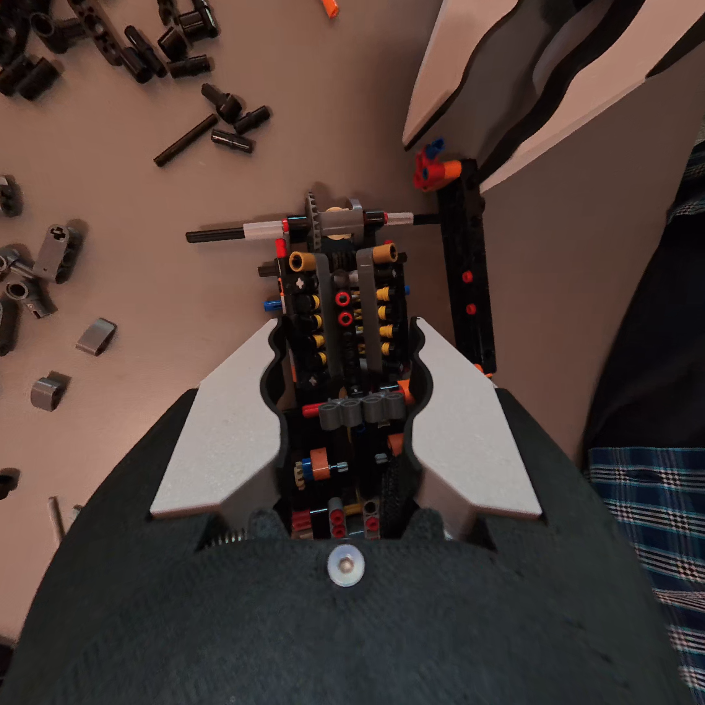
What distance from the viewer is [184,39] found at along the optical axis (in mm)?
119

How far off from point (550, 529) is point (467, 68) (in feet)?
0.482

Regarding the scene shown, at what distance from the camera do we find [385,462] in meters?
0.141

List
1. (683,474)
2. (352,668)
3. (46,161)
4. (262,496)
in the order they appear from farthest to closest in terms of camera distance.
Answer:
(683,474) → (46,161) → (262,496) → (352,668)

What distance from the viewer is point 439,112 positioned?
121mm

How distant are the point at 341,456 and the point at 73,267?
0.142 meters

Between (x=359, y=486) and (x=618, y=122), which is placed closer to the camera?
(x=359, y=486)

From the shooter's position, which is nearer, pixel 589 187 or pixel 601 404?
pixel 589 187

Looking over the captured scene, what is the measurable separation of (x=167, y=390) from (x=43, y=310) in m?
0.057

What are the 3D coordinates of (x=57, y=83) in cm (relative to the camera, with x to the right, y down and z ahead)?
(-11.4, -10.4, 11.7)

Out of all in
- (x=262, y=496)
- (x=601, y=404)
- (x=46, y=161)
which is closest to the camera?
(x=262, y=496)

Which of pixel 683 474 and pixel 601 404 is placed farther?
pixel 601 404

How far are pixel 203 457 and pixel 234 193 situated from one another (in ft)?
0.392

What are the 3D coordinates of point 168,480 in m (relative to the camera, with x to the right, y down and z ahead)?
(-0.039, 0.027, 0.065)

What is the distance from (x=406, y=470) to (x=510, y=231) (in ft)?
0.521

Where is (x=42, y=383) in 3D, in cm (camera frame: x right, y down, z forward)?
(-13.1, 1.3, 12.8)

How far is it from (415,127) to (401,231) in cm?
4.4

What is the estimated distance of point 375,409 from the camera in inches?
4.37

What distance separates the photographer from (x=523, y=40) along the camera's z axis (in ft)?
0.516

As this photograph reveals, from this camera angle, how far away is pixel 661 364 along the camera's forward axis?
0.199 m

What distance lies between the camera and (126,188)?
0.421 feet

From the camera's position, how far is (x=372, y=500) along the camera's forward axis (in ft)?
0.464

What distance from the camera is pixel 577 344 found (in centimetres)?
20.0
